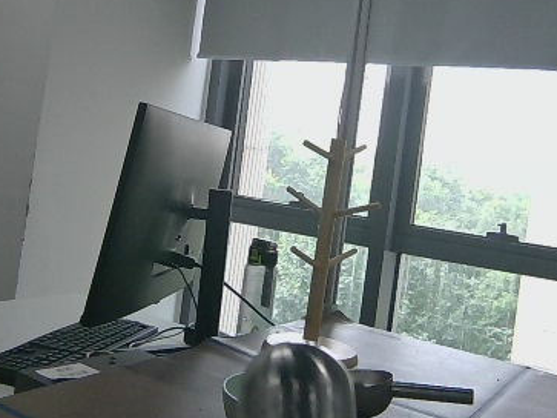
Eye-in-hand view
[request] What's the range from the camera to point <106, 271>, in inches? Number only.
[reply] 39.0
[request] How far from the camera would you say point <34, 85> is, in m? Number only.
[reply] 2.324
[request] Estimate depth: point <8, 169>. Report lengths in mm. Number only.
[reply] 2373
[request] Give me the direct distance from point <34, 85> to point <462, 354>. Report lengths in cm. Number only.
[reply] 167.1
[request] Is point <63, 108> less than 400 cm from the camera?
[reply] Yes
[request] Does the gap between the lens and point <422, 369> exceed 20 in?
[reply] Yes
